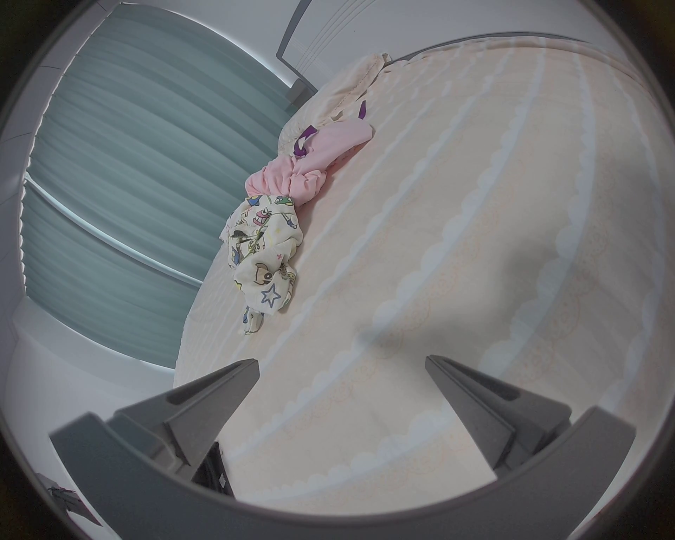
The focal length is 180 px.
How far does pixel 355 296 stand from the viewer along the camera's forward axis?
0.165 m

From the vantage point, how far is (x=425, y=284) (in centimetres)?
12.6

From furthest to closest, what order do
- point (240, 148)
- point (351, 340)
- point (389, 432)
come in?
point (240, 148), point (351, 340), point (389, 432)

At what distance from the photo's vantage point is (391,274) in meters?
0.149

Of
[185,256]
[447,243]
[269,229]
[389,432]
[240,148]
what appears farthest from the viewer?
[185,256]

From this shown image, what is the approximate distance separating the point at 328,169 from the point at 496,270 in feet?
1.112

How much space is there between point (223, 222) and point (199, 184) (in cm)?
35.6

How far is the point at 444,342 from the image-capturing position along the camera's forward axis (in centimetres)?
10.1

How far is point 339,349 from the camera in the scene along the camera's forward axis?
0.502 feet

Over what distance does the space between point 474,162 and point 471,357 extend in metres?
0.165

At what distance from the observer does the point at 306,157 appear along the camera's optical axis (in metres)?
0.297

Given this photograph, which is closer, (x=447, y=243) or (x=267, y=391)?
(x=447, y=243)

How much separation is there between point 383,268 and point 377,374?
0.087 metres

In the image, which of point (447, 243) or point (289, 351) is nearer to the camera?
point (447, 243)

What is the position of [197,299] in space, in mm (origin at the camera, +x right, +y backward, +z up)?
(-915, -1016, -190)

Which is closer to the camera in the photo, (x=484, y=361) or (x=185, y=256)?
(x=484, y=361)

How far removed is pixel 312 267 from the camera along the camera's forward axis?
0.233m

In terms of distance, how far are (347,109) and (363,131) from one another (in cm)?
30.7

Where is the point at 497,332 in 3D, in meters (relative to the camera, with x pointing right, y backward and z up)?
(0.094, -0.081, -0.036)

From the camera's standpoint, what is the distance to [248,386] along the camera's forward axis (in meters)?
0.078

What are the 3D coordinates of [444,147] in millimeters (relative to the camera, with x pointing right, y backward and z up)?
(120, -159, 136)

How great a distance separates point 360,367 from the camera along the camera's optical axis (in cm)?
13.2

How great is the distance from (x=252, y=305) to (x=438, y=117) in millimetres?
361
